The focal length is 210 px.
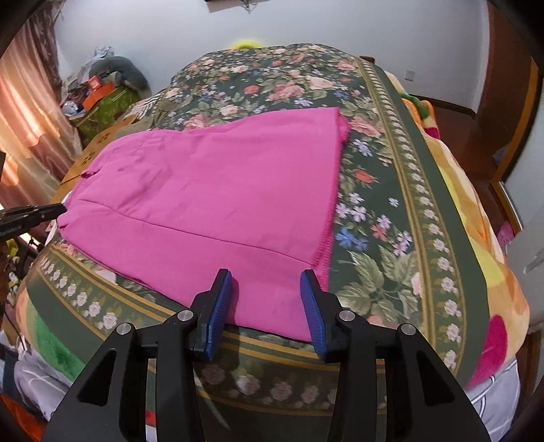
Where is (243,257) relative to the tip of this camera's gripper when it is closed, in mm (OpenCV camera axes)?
(-15, -17, 2)

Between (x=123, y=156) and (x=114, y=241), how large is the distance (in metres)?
0.146

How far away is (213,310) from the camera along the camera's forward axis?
8.2cm

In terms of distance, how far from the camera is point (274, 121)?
9.37 inches

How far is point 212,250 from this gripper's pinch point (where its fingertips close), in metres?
0.042

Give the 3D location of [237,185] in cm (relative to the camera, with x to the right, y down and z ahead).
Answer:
(-2.4, -3.4, 17.5)

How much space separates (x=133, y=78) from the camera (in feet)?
3.623

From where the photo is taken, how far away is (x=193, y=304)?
0.086 metres

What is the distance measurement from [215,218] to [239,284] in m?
0.056

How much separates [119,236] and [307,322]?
5.91 inches

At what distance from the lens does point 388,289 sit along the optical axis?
0.395ft

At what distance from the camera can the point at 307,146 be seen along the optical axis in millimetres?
203

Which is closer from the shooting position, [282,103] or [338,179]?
[338,179]

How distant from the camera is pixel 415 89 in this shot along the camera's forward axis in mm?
1153

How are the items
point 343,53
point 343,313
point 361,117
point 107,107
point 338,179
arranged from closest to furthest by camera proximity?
point 343,313 < point 338,179 < point 361,117 < point 343,53 < point 107,107

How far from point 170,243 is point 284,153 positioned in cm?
13.6

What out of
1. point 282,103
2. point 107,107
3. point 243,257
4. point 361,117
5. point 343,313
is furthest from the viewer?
point 107,107

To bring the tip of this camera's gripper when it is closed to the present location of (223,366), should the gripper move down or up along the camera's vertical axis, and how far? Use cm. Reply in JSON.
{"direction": "down", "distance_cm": 3.3}

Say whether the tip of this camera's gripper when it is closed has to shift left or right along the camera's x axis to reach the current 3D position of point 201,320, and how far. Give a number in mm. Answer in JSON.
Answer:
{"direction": "left", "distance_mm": 27}

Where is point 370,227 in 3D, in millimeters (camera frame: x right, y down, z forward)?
(85, 2, 155)

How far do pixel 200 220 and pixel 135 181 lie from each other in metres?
0.098

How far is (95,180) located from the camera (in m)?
0.192

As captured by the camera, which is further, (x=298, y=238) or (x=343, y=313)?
(x=298, y=238)

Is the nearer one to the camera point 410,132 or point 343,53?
point 410,132

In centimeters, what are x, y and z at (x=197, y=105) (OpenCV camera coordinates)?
(-13.1, -23.0, 33.8)

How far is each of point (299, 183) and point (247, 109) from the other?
0.230 meters

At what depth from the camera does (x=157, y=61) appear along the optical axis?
1.103 m
